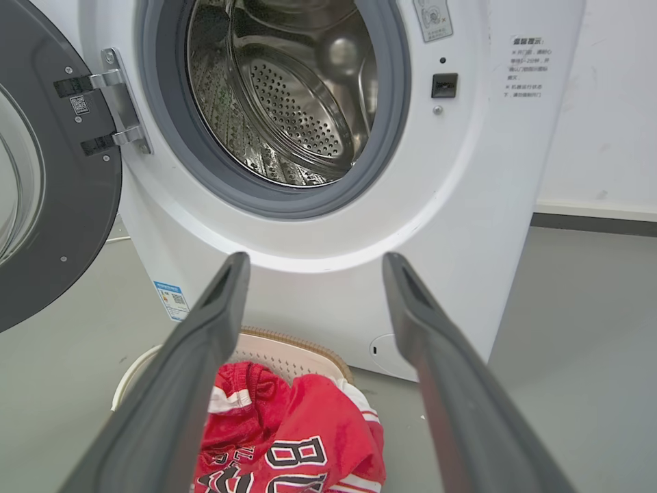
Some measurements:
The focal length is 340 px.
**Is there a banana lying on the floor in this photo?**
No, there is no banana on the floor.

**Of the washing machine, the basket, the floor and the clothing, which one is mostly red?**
Clothing

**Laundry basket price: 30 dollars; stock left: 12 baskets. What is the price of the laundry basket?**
30 dollars

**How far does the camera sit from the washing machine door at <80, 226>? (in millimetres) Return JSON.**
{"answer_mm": 439}

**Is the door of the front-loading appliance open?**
Yes, the door is open.

